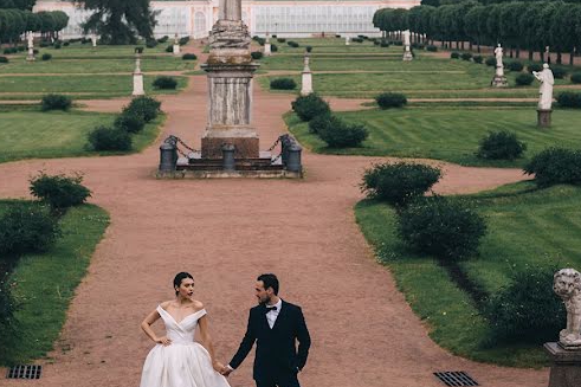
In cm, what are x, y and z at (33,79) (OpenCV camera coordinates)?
(-1456, -643, 7051)

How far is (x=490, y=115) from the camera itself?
4733cm

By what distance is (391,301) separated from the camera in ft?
61.5

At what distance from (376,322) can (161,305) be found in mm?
6888

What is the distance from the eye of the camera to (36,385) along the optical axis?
562 inches

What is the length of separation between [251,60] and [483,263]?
13.0 m

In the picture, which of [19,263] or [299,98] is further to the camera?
[299,98]

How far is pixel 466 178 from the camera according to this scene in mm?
31163

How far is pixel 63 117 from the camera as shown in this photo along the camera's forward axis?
47577mm

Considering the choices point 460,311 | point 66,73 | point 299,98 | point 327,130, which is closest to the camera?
point 460,311

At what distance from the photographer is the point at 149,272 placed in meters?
20.3

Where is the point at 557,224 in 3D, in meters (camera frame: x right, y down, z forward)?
(5.09, 0.58, 24.23)

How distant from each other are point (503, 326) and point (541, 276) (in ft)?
2.57

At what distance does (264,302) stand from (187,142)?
89.9 ft

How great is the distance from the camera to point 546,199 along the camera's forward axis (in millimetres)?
27055

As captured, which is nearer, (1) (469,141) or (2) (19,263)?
(2) (19,263)

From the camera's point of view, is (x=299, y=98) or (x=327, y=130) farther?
(x=299, y=98)

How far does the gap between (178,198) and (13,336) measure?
12068mm

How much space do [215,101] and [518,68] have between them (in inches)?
1837

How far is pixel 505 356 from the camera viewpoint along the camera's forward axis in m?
15.7

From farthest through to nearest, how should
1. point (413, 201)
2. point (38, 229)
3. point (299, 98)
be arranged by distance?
point (299, 98), point (413, 201), point (38, 229)

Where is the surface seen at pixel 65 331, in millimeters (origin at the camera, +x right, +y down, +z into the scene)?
(-3010, 1853, 16799)

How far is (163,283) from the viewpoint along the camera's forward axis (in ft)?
64.3
